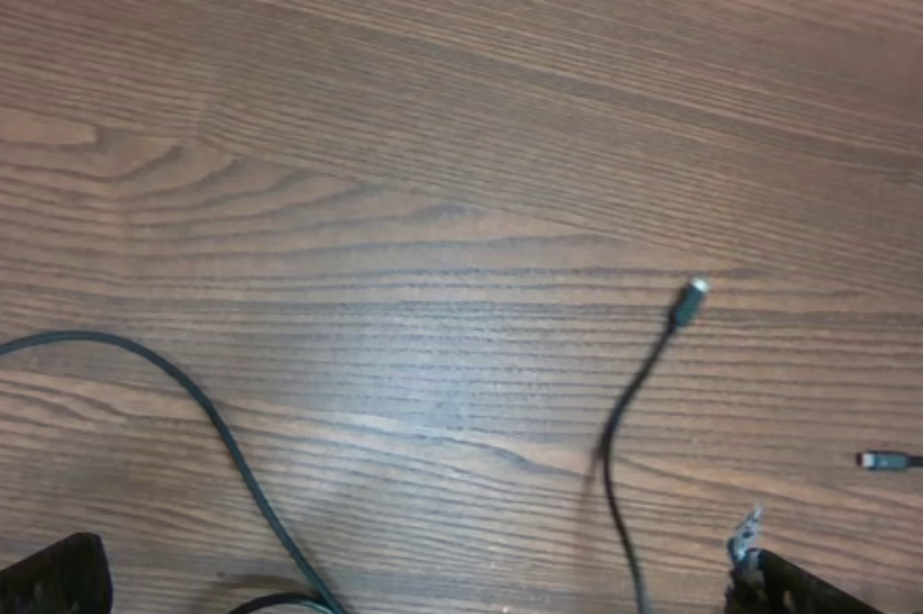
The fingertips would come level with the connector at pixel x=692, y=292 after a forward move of 0.269 metres.
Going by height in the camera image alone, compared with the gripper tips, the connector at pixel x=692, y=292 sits higher.
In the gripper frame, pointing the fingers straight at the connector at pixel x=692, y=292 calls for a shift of 0.151 metres to the right and 0.057 metres down.
